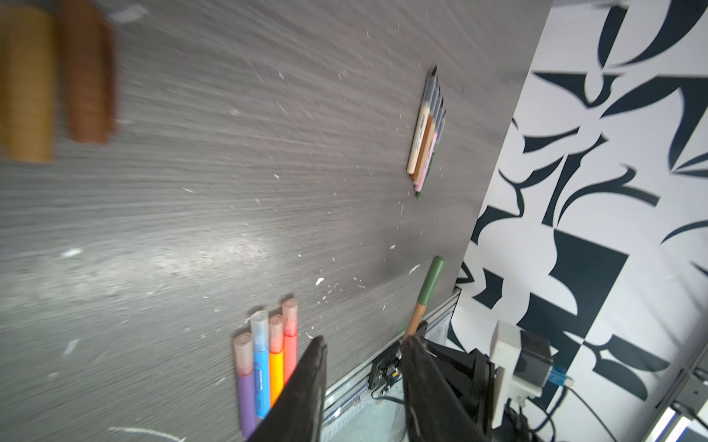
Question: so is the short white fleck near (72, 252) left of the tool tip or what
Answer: yes

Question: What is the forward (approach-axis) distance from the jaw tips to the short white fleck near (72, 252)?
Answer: Something like 47 mm.

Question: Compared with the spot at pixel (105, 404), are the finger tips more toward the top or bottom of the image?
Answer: The finger tips are nearer the top of the image than the spot at pixel (105, 404).

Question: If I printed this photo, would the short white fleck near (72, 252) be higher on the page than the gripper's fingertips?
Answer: Yes.

